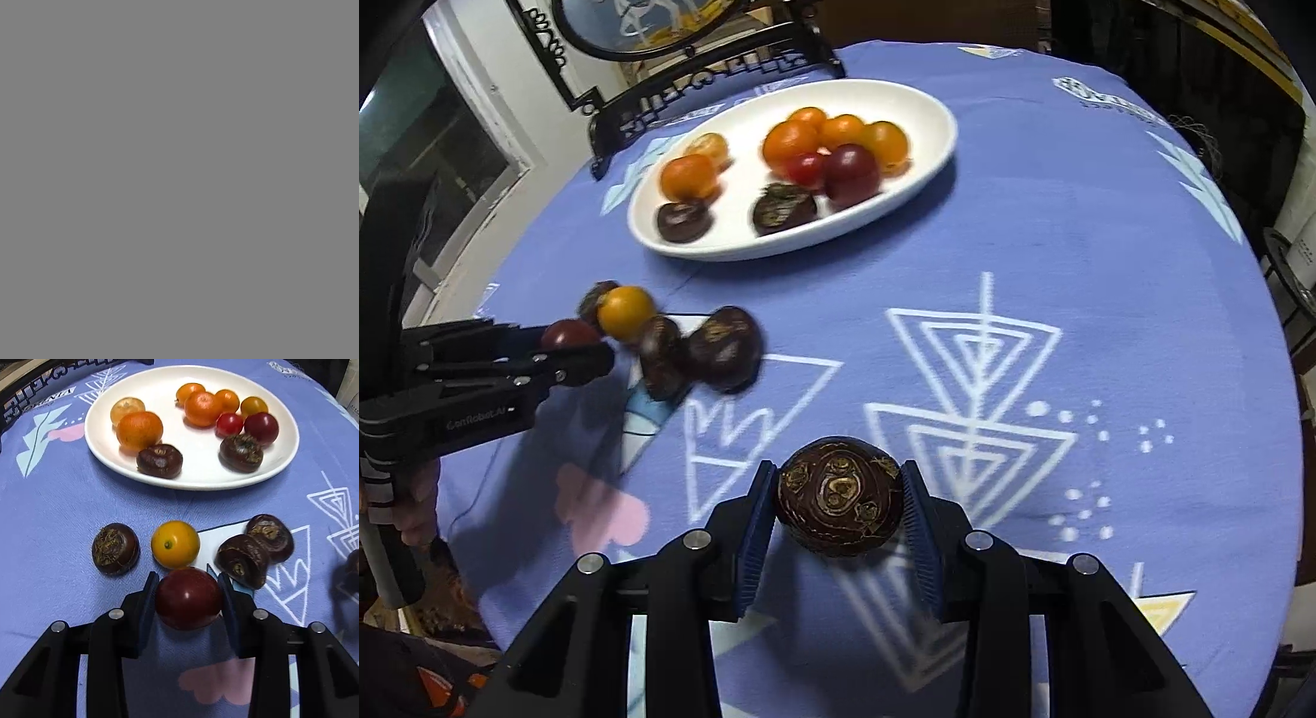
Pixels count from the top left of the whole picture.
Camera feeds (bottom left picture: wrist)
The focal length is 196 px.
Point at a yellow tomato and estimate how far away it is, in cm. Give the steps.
Location: (174, 544)
Opposite edges: (151, 550), (199, 539)
Size in the image = √((199 − 151)² + (550 − 539)²) = 49 px
True size ≈ 3.5 cm
Distance = focal length × true size / size in the image = 196 × 3.5 / 49 = 14.0 cm
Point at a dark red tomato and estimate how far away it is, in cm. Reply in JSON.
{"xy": [189, 598], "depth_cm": 9.3}
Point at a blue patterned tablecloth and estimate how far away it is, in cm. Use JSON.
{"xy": [30, 516], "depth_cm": 16.9}
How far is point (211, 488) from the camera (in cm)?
14.5
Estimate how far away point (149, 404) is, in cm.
22.8
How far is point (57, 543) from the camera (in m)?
0.159
